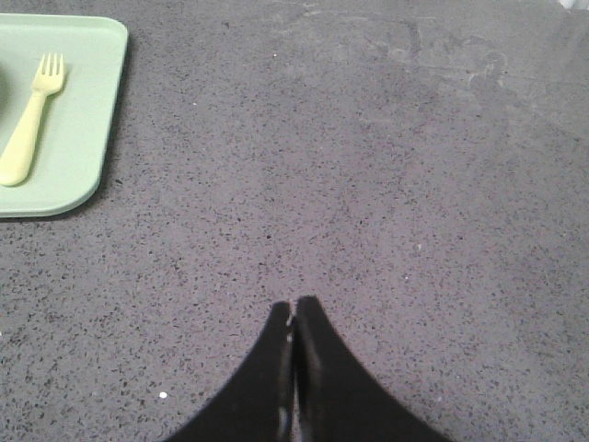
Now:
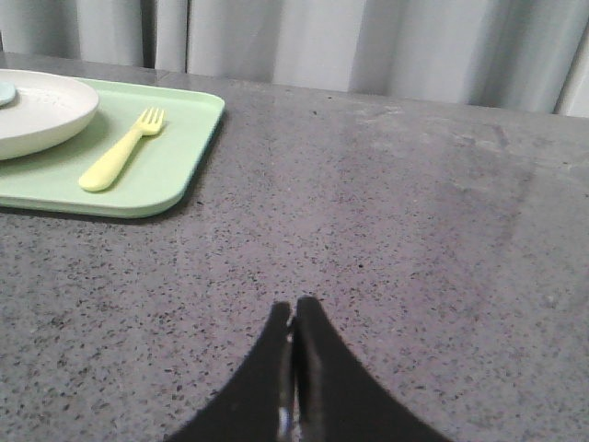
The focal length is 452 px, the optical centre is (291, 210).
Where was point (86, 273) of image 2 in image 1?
[28, 285]
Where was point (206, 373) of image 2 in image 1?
[144, 367]
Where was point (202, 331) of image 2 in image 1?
[137, 329]
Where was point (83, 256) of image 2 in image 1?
[20, 265]
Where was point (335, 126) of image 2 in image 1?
[249, 46]
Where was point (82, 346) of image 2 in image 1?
[41, 360]
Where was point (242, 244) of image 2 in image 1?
[163, 228]
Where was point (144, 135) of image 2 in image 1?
[48, 96]
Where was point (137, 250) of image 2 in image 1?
[68, 250]
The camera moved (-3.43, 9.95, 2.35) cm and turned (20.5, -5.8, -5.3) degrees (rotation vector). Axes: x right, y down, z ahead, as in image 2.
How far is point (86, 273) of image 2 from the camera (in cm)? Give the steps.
Same point in image 1: (28, 285)
Lens distortion: small
Without the rotation = (28, 285) rotated by (-20.5, 5.8, 5.3) degrees = (45, 434)
Shift in y = 434 - 273 = 161 px
Pixels from centre = 434 - 210 = 224 px
Depth = (focal length * move down - pixels from centre * move ahead) / shift = (452 * 9.95 - 224 * 2.35) / 161 = (4497.4 - 526.4) / 161 = 3971 / 161 = 24.7 cm
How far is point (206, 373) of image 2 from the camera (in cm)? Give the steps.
Same point in image 1: (144, 367)
Lens distortion: small
Without the rotation = (144, 367) rotated by (-20.5, 5.8, 5.3) degrees = (143, 558)
Shift in y = 558 - 373 = 185 px
Pixels from centre = 558 - 210 = 348 px
Depth = (focal length * move down - pixels from centre * move ahead) / shift = (452 * 9.95 - 348 * 2.35) / 185 = (4497.4 - 817.8) / 185 = 3679.6 / 185 = 19.9 cm
